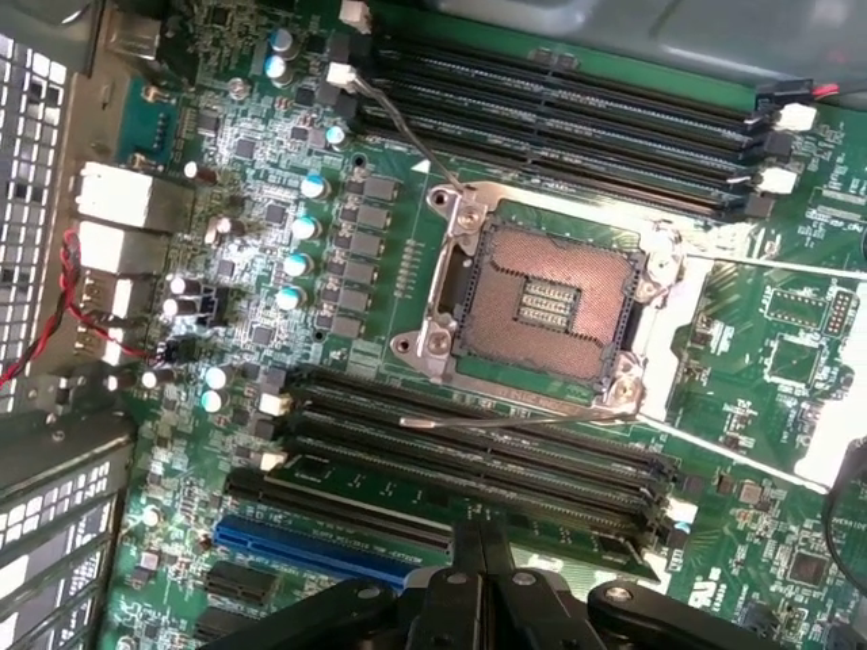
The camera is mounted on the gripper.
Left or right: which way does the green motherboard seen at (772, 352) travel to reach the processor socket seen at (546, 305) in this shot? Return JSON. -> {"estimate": "left"}
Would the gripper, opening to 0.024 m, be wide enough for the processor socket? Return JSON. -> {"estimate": false}
